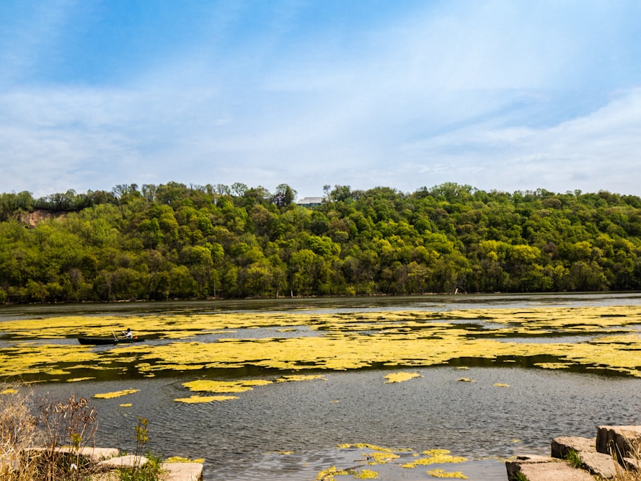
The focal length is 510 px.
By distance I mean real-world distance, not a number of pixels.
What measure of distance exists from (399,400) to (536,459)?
638 centimetres

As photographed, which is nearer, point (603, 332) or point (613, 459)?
point (613, 459)

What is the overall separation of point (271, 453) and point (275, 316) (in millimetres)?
40068

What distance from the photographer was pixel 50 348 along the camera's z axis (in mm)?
27423

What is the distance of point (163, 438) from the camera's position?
11729 millimetres

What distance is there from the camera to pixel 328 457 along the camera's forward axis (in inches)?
404

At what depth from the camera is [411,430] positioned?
1195 centimetres

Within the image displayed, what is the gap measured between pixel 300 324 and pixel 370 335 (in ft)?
33.2

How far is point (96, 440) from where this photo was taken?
11410mm

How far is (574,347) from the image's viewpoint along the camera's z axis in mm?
23916

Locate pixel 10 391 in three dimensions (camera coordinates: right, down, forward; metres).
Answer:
(-9.69, 4.74, 16.05)

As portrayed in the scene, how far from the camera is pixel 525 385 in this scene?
1631cm

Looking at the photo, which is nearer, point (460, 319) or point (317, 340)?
point (317, 340)

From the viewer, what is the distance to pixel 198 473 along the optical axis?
26.9 feet

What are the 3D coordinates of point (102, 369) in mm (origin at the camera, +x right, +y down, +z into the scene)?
(-8856, 5264, 20856)

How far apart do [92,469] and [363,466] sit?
4.71 metres

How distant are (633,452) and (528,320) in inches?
1303

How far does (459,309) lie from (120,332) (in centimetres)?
3604

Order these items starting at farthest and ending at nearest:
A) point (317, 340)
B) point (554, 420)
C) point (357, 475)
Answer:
point (317, 340) → point (554, 420) → point (357, 475)

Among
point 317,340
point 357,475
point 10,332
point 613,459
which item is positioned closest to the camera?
point 613,459

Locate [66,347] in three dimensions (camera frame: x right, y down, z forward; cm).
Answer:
(-1386, 585, 2803)

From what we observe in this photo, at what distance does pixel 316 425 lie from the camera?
496 inches

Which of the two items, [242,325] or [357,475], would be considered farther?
[242,325]
